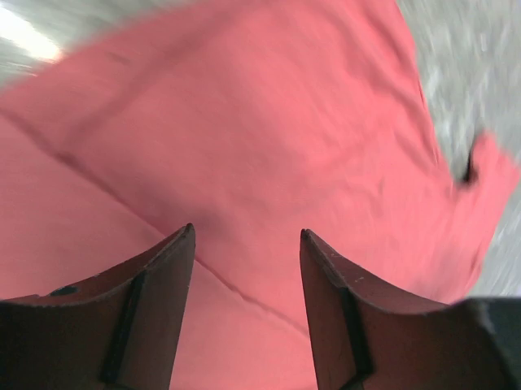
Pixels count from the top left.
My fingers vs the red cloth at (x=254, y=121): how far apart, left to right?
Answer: 0.1 centimeters right
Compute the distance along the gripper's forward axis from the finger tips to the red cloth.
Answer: roughly 10.6 centimeters
